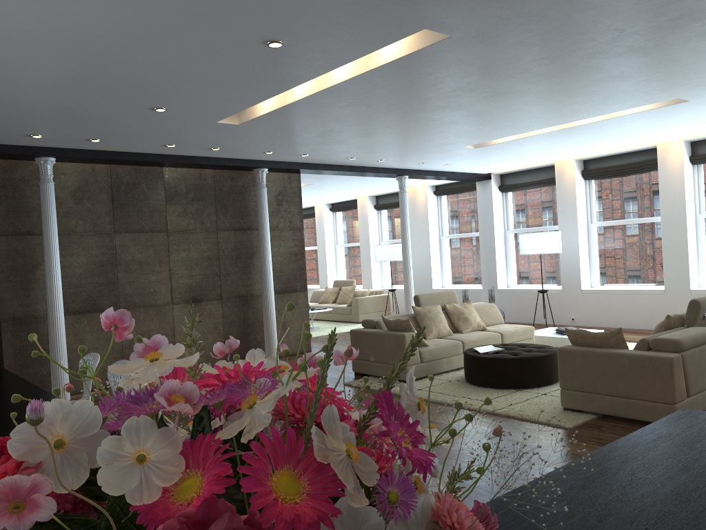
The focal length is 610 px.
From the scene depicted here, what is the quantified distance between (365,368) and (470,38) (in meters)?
4.42

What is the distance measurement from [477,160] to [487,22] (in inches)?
251

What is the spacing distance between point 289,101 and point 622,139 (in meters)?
5.59

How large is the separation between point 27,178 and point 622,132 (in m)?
7.75

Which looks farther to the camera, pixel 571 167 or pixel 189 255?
pixel 571 167

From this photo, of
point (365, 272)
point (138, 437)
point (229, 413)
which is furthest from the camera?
point (365, 272)

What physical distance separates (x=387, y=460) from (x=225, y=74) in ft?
15.3

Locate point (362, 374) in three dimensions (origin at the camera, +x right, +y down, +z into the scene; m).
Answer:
(0.13, 1.37, 7.69)

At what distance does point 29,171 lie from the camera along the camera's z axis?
737 centimetres

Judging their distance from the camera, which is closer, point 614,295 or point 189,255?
point 189,255

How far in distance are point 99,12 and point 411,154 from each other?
624 centimetres

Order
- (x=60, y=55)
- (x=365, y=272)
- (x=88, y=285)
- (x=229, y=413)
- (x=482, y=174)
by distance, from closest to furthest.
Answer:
(x=229, y=413)
(x=60, y=55)
(x=88, y=285)
(x=482, y=174)
(x=365, y=272)

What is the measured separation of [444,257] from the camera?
1387cm

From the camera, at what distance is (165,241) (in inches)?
331

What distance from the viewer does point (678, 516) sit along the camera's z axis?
1.27m

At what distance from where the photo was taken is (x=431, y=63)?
15.9ft

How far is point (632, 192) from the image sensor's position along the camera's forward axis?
1053 cm

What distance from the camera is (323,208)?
16.7m

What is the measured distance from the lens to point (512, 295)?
12.1m

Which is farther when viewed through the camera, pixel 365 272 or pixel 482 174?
pixel 365 272

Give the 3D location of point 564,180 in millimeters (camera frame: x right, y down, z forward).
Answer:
(3836, -1533, 11100)

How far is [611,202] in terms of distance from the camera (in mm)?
10816

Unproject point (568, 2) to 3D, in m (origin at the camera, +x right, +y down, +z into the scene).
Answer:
(1.33, -1.62, 3.77)
